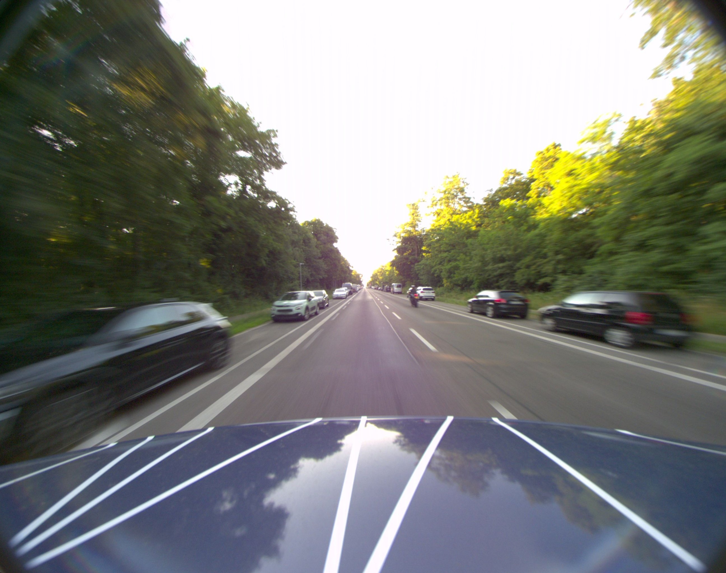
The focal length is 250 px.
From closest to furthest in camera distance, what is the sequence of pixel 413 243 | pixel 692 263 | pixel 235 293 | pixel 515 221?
pixel 692 263 → pixel 235 293 → pixel 515 221 → pixel 413 243

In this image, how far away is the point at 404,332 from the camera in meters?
9.12

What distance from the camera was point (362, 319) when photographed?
1344cm

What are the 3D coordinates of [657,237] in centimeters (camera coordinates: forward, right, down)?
(1209, 1391, -244)

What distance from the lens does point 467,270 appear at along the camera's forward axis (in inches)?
1221

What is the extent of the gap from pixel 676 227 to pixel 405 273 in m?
55.6

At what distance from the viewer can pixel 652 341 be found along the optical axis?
5.81 metres

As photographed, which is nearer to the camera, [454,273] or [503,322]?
[503,322]

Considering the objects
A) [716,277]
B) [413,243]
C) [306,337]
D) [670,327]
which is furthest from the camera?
[413,243]

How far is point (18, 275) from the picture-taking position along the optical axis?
675 centimetres

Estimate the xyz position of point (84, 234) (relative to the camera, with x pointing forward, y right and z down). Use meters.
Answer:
(7.92, -8.70, -1.71)

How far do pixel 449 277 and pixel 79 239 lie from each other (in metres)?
37.2

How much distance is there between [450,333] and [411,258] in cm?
5461

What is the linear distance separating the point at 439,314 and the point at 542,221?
13.7m

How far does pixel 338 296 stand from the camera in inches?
1378

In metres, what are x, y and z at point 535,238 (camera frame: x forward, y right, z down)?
(21.72, 14.58, -4.33)

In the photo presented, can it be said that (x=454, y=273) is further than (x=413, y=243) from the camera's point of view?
No

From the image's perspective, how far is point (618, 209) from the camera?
14380 millimetres

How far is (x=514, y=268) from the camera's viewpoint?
22802 mm

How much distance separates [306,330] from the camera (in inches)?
411

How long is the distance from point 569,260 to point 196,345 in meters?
26.8

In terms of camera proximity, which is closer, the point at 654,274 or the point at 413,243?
the point at 654,274

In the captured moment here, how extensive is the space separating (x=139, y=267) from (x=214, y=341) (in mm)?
11836
